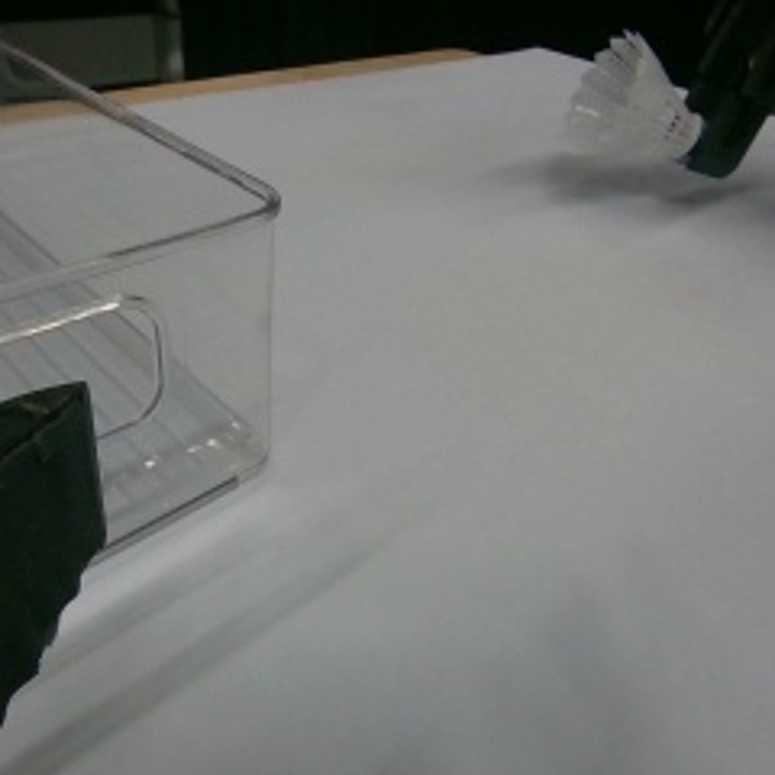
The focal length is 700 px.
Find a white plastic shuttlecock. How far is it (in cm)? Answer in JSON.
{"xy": [631, 121], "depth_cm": 36.7}
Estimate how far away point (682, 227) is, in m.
0.368
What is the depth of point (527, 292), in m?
0.297
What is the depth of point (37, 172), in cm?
24.7
